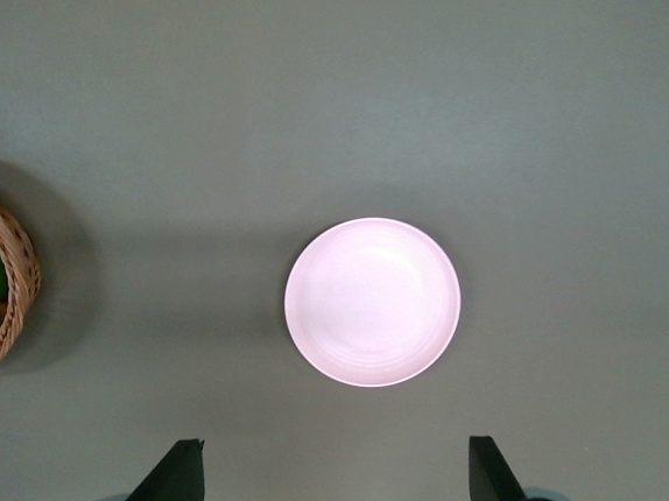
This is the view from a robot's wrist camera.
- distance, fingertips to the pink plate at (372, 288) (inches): 14.3
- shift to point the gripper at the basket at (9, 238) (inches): left by 13.1, up by 2.8
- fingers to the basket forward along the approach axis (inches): 11.1
